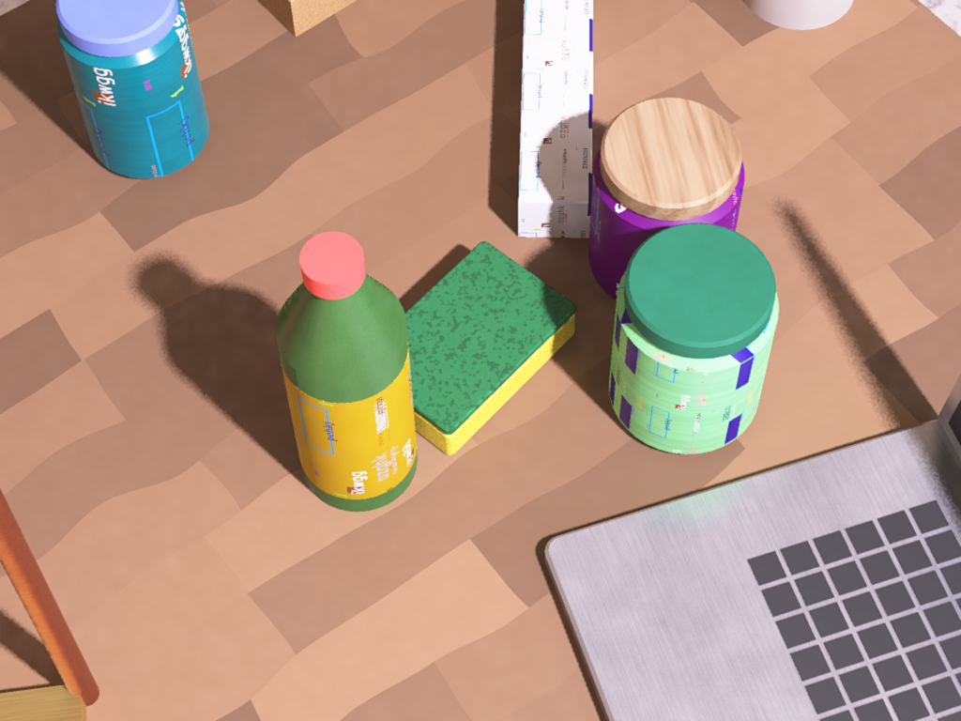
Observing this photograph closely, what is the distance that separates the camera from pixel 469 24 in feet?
3.998

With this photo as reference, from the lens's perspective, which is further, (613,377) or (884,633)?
(613,377)

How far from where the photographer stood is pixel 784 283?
1.108 metres

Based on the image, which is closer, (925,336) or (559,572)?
(559,572)

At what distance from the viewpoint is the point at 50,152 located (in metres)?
1.167

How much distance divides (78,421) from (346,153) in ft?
0.790

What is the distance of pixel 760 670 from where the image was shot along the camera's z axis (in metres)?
0.967

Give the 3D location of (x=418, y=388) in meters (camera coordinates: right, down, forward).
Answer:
(-0.035, 0.015, 1.039)

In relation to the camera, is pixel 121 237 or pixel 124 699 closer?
pixel 124 699

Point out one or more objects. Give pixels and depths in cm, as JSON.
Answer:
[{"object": "sponge", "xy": [480, 343], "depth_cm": 105.4}, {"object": "bottle", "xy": [347, 378], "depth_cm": 91.4}]

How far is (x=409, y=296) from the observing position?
3.632 feet

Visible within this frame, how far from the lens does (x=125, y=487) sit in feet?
3.417

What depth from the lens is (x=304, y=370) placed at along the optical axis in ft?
3.005

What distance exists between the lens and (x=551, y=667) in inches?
38.66

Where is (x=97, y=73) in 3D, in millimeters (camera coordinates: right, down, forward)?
(-219, -164, 1067)

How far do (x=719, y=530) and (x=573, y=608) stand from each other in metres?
0.092

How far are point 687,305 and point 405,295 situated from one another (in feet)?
0.683

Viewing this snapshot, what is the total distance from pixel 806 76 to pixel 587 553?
37.4 centimetres
